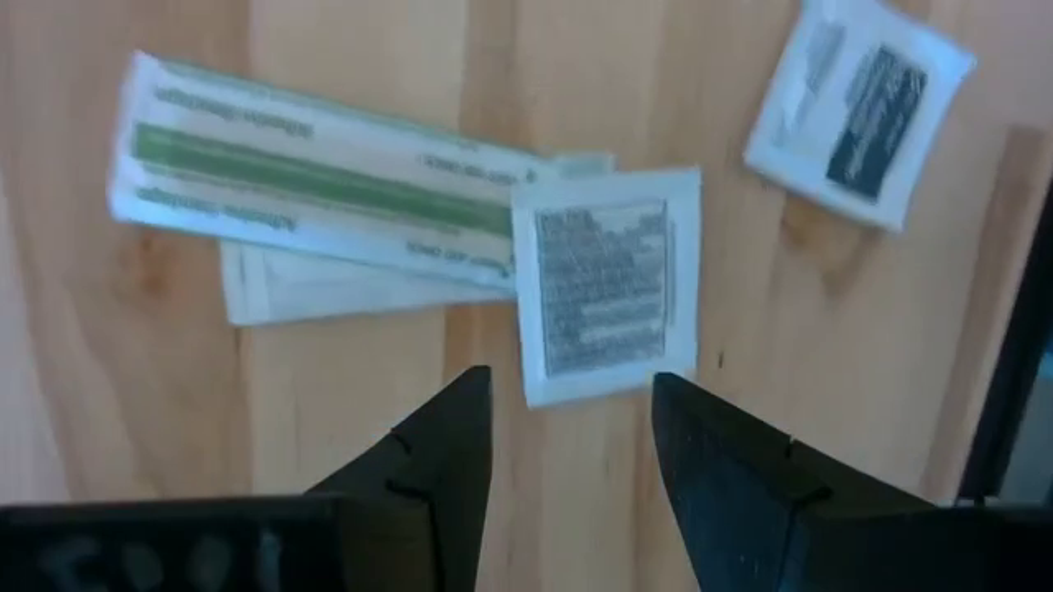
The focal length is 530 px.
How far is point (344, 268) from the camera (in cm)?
12.0
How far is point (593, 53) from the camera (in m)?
0.123
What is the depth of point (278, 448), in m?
0.127
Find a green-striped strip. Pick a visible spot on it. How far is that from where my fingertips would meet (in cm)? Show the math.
Where the fingertips would meet: pixel (580, 393), depth: about 11.0 cm
Green-striped strip: pixel (181, 150), depth: about 10.7 cm
Ahead = object depth - fingertip depth = 10.7 - 11.0 = -0.3 cm
Right of the fingertips: about -8.1 cm
Down from the fingertips: about -4.9 cm
Distance = sqrt(ahead^2 + right^2 + down^2) = sqrt((-0.3)^2 + (-8.1)^2 + (-4.9)^2) = 9.5 cm
